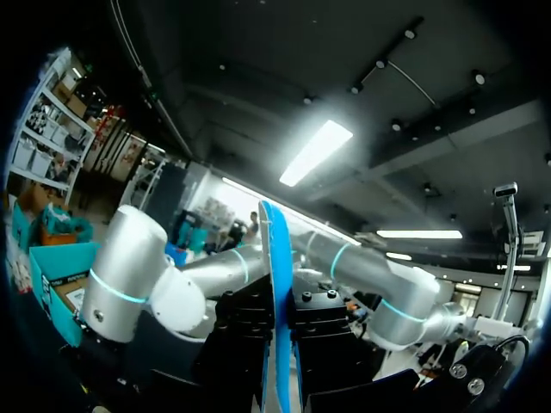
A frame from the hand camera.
larger camera distance point x=404, y=235 or point x=398, y=254: point x=398, y=254
larger camera distance point x=290, y=87 or point x=333, y=206: point x=333, y=206
larger camera distance point x=198, y=92 or point x=337, y=218: point x=337, y=218
point x=337, y=218 / point x=398, y=254 distance: 2.57 m
distance camera to point x=282, y=94: 2.21 m
